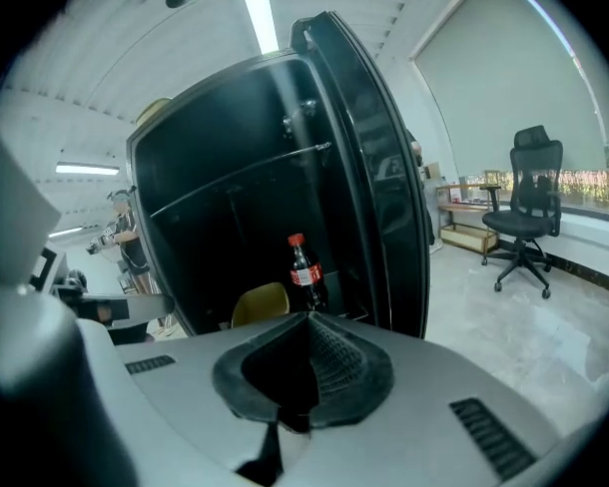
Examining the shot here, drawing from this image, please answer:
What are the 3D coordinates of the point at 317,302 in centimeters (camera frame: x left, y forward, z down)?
(-2.6, 28.9, 11.9)

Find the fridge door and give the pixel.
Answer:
(389, 189)

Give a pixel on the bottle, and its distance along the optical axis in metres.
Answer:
[304, 271], 0.273 metres

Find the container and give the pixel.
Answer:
(259, 301)

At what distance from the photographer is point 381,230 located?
158mm

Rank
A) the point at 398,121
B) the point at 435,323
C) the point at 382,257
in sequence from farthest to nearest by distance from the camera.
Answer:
the point at 435,323, the point at 382,257, the point at 398,121

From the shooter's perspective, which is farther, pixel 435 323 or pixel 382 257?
pixel 435 323

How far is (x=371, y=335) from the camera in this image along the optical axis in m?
0.069

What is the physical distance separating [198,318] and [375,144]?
38.2 cm

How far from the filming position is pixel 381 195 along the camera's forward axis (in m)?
0.144

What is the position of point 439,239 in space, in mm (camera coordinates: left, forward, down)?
(-1512, 1334, -51)

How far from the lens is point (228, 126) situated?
18.5 centimetres

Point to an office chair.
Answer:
(525, 225)

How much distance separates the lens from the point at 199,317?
0.240m

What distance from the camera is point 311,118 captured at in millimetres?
162

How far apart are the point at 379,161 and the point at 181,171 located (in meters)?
0.296

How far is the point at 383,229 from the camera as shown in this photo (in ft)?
0.513

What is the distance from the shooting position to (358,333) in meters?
0.072

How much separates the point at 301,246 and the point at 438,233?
1852 millimetres

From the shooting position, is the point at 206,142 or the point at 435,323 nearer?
the point at 206,142

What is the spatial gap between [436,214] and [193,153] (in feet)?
6.572
